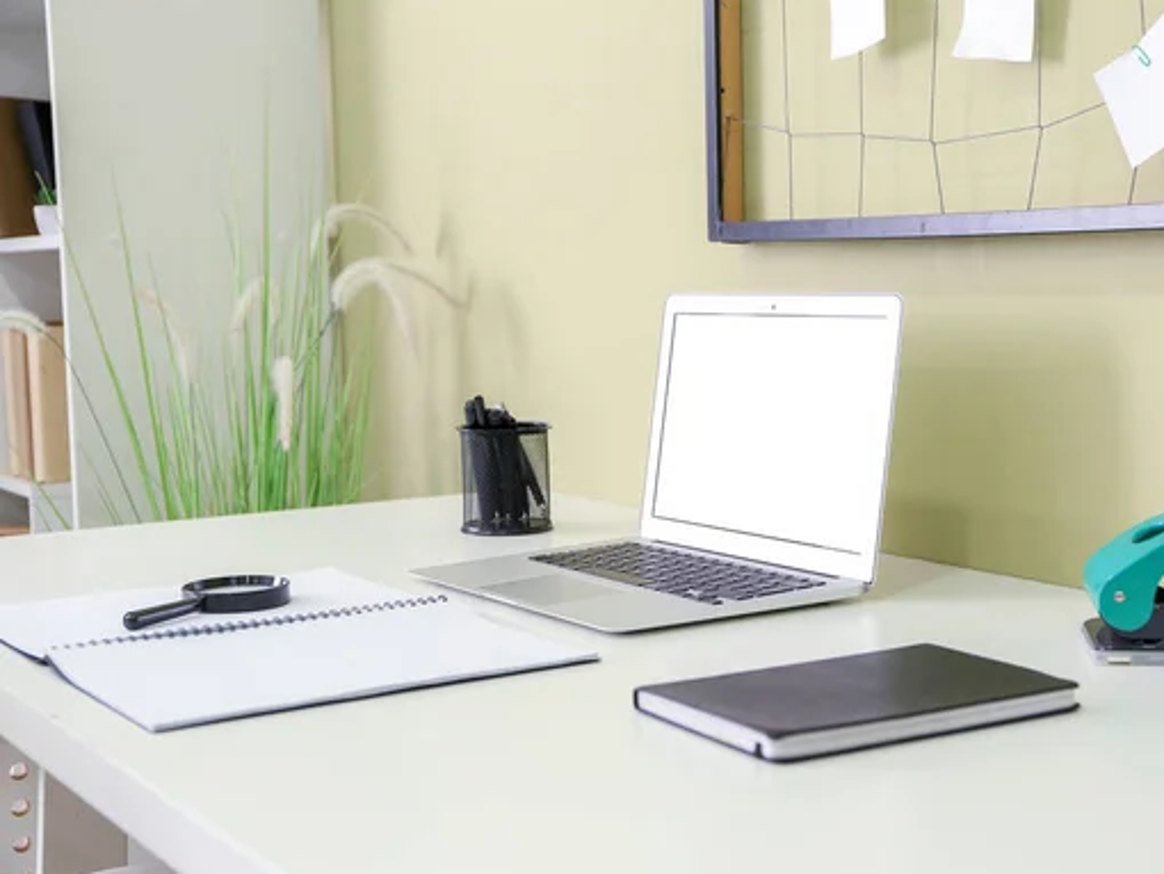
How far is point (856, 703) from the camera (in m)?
0.854
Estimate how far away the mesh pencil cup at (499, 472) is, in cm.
153.3
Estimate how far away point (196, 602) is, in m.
1.165
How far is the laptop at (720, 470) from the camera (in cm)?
128.5
